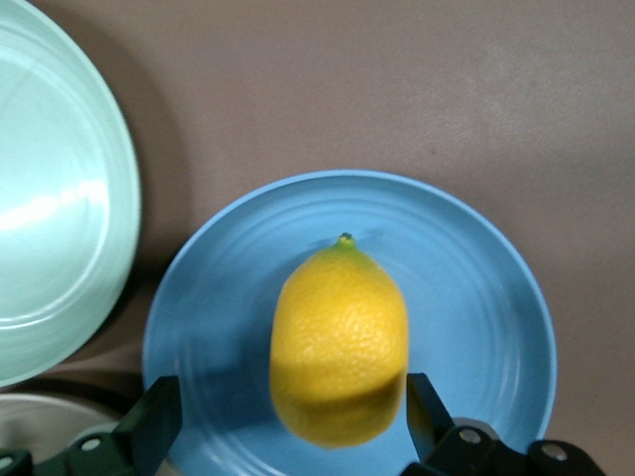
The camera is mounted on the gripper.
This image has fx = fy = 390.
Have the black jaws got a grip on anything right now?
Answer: No, the jaws are spread apart and aren't gripping anything.
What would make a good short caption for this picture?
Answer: A lemon on a blue plate
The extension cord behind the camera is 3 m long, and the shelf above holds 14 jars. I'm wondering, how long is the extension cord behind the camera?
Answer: The extension cord is 3 m long.
What's the z-distance of the lemon seen at column 339, row 342 from the camera? Round it.
Answer: 14 centimetres
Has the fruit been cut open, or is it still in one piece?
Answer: The fruit is still whole and uncut.
